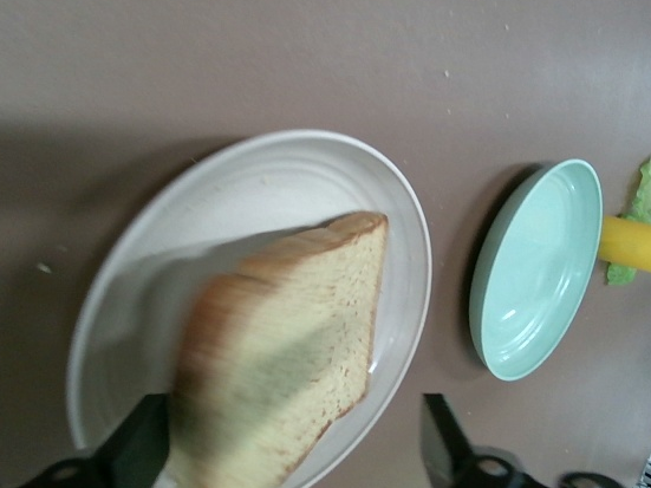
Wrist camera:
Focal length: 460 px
> Determine if the end effector, advanced 4 cm along its pointing direction, would still be short of the bread @ [298, 323]. (yes/no)
No.
> What's the depth of the plate @ [239, 181] in this frame?
The plate @ [239, 181] sits about 20.6 cm away.
> For the next grasp on the plate @ [239, 181], shift left or shift right?
Should be left.
